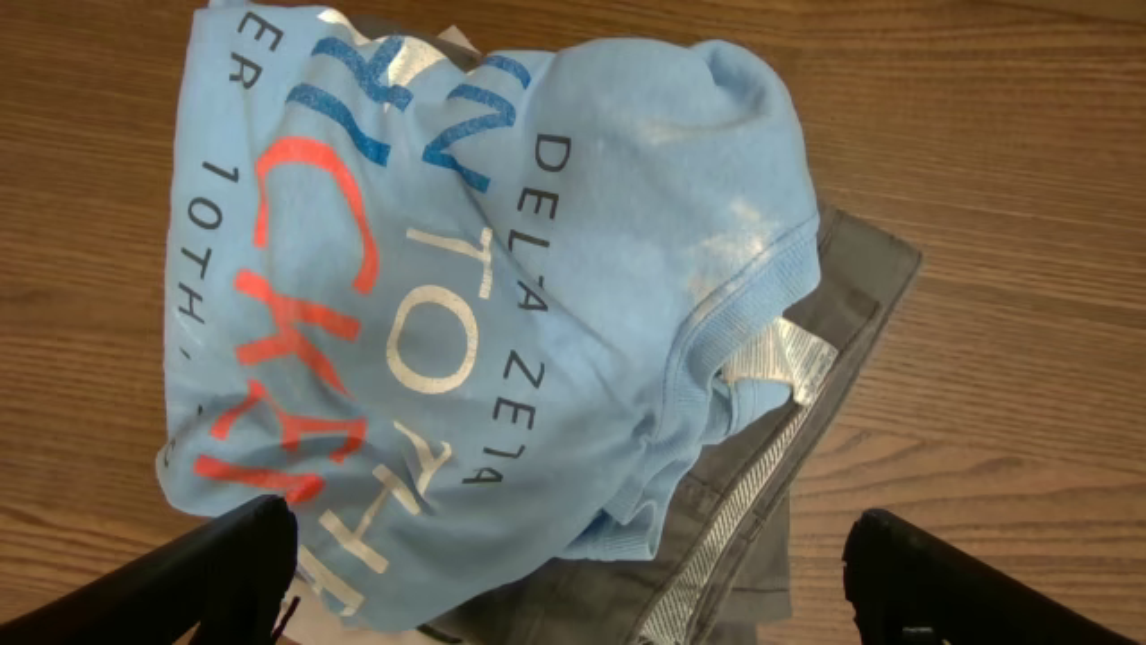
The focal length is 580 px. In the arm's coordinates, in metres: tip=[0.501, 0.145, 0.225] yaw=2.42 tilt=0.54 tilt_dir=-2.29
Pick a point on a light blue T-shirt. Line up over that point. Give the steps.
Light blue T-shirt: at (487, 249)
Spot straight below the gripper: (571, 443)
Gap right in the image ≈ -0.028 m
Gap up in the image ≈ 0.066 m
Image right, in the arm's axes = (cos(yaw), sin(yaw)) = (cos(2.42), sin(2.42)) = (-0.751, 0.661)
Image up, in the arm's axes = (-sin(yaw), cos(yaw)) = (-0.661, -0.751)
Move = gap right · image right + gap up · image up = -0.028 · (-0.751, 0.661) + 0.066 · (-0.661, -0.751) = (-0.023, -0.068) m
Target = tip + move = (0.501, 0.145) + (-0.023, -0.068) = (0.478, 0.077) m
Distance to move = √((-0.023)² + (-0.068)²) = 0.072 m
Already lined up (within 0.02 m)? 0.072 ≥ 0.02, so no
